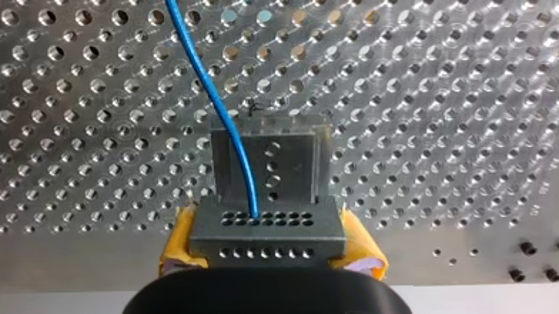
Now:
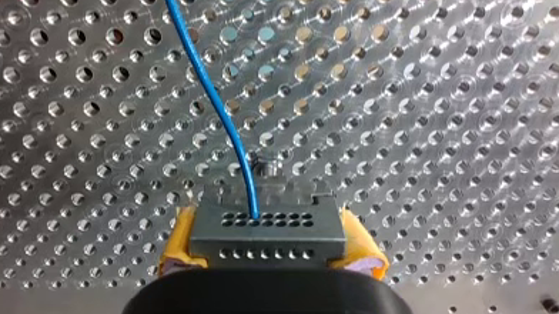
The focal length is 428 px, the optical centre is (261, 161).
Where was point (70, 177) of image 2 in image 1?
[71, 122]
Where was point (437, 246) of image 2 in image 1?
[424, 191]
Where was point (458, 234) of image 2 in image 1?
[444, 180]
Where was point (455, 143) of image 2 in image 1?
[445, 90]
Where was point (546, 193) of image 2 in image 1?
[529, 140]
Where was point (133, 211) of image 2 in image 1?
[133, 157]
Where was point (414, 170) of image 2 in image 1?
[405, 117]
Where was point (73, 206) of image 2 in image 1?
[74, 151]
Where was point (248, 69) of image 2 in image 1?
[247, 13]
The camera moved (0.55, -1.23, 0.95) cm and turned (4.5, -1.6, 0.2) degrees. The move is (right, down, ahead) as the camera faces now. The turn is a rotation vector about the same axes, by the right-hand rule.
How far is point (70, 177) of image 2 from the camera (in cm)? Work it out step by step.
Match in image 1: (71, 122)
Lens distortion: small
With the camera's turn undone = (71, 122) rotated by (-4.5, 1.6, -0.2) degrees = (86, 157)
Parallax in y = 157 − 177 = -20 px
Pixels from centre = 157 − 161 = -4 px
Depth = (focal length × move down − pixels from centre × move ahead) ÷ parallax = (428 × (-1.23) − (-4) × 0.95) ÷ (-20) = (-526.44 − (-3.8)) ÷ (-20) = -522.64 ÷ (-20) = 26.1 cm
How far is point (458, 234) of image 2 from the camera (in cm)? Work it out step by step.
Match in image 1: (444, 180)
Lens distortion: small
With the camera's turn undone = (444, 180) rotated by (-4.5, 1.6, -0.2) degrees = (460, 214)
Parallax in y = 214 − 234 = -20 px
Pixels from centre = 214 − 161 = 53 px
Depth = (focal length × move down − pixels from centre × move ahead) ÷ parallax = (428 × (-1.23) − 53 × 0.95) ÷ (-20) = (-526.44 − 50.35) ÷ (-20) = -576.79 ÷ (-20) = 28.8 cm
